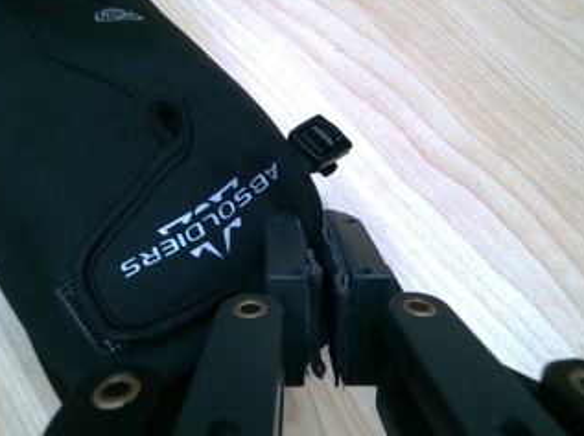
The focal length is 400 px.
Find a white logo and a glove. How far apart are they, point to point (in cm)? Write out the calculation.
White logo: at (214, 218), depth ≈ 10.3 cm
Glove: at (113, 170), depth ≈ 10.8 cm
Difference across the image ≈ 3.1 cm
Depth difference = 10.8 − 10.3 = 0.5 cm
Total distance = √(difference across the image² + depth difference²) = √(3.1² + 0.5²) = 3.1 cm
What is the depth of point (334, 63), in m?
0.193
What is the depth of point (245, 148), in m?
0.111
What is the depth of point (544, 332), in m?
0.156
